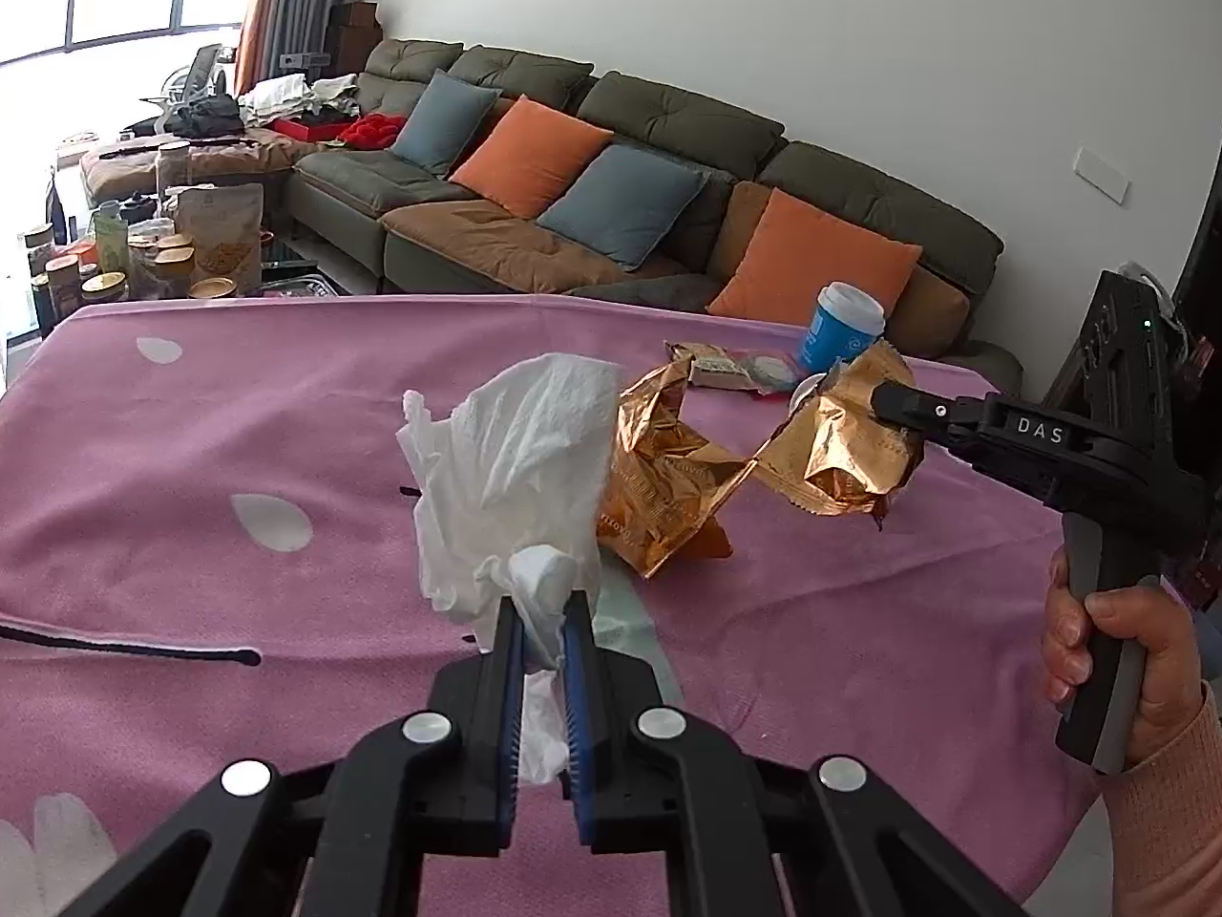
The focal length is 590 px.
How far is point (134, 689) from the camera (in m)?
0.148
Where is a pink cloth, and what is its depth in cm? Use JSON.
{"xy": [891, 648], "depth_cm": 23.3}
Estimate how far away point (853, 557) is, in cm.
27.8
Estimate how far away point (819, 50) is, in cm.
130.1
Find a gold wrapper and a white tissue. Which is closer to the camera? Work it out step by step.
Gold wrapper: pixel (832, 458), depth ~ 25.0 cm
White tissue: pixel (509, 471), depth ~ 12.5 cm
Comparison: 12.5 < 25.0
Closer: white tissue
